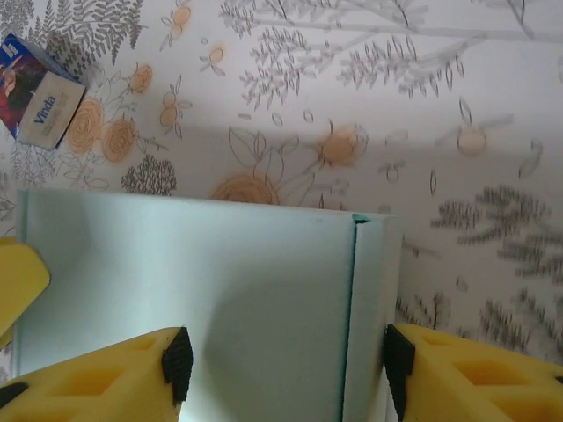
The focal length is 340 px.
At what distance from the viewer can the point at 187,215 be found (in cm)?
10.3

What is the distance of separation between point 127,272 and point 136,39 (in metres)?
0.17

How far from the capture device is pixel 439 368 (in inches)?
2.59

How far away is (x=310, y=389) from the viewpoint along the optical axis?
0.09 meters

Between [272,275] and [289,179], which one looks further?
[289,179]

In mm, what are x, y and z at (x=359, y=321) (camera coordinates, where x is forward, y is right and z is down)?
(83, 18, 27)

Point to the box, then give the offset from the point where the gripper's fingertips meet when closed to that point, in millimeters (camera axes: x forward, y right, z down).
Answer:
[193, 281], offset (9, -28, -15)

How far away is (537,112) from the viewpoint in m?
0.11

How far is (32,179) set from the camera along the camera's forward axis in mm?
251

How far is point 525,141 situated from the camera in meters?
0.11

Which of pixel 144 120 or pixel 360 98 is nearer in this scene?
pixel 360 98

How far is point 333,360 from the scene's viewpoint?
0.276 ft

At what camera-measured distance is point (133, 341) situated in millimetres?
80

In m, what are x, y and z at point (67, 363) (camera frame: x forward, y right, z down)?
(0.070, -0.045, 0.031)

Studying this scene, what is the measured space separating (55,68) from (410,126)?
0.756 feet

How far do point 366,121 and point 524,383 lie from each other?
0.10 metres

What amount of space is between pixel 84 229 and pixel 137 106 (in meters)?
0.11

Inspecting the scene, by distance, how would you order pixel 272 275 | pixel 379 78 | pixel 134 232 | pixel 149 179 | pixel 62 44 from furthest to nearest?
1. pixel 62 44
2. pixel 149 179
3. pixel 379 78
4. pixel 134 232
5. pixel 272 275
